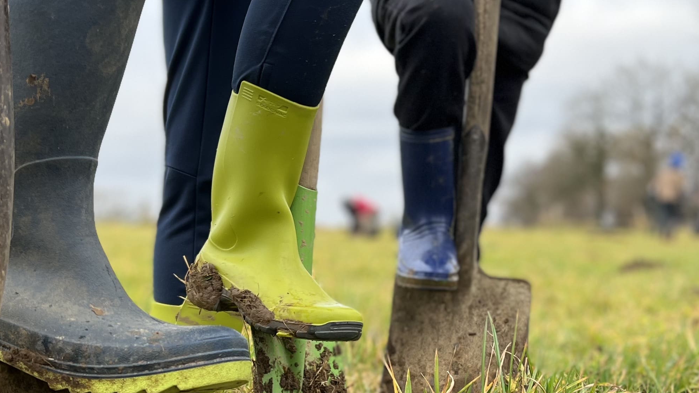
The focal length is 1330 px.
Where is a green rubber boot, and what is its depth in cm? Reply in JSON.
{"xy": [263, 227], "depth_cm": 132.0}
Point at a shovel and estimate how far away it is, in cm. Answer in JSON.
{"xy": [479, 299], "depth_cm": 177.3}
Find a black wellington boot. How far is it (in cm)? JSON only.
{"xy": [58, 198], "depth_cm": 103.7}
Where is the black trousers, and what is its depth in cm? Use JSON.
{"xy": [252, 6], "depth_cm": 127.4}
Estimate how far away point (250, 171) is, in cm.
129.7
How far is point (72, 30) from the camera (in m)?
1.021
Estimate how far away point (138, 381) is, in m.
1.001
